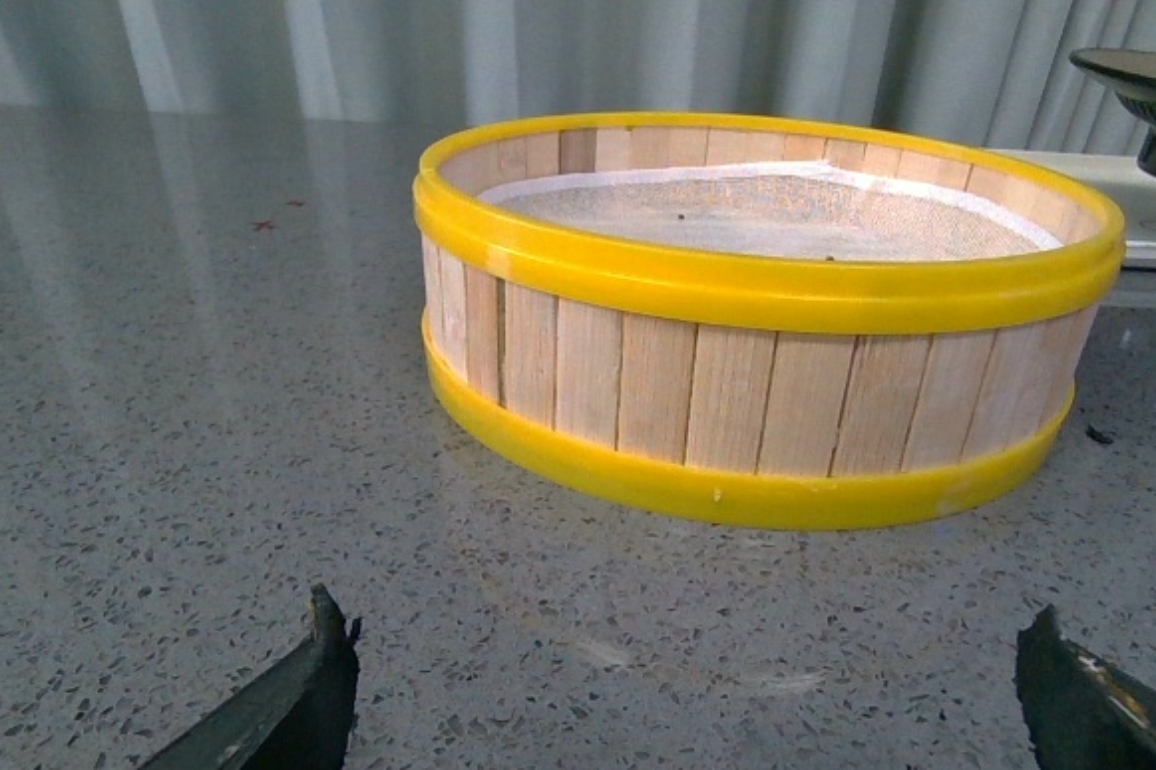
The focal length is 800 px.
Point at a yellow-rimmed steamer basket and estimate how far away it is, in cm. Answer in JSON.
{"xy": [743, 386], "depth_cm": 18.0}
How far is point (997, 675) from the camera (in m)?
0.160
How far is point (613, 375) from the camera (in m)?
0.188
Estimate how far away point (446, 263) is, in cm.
21.2
